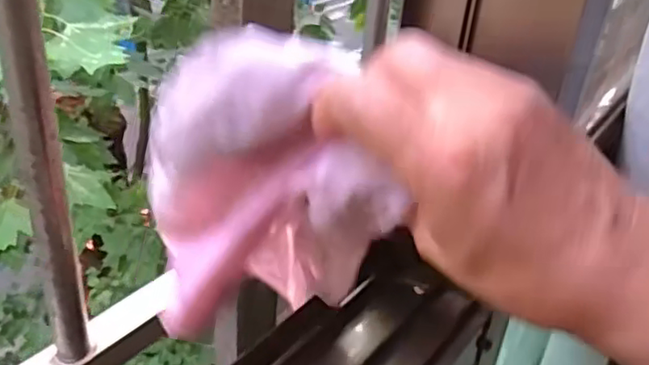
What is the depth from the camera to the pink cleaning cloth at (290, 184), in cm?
27.4
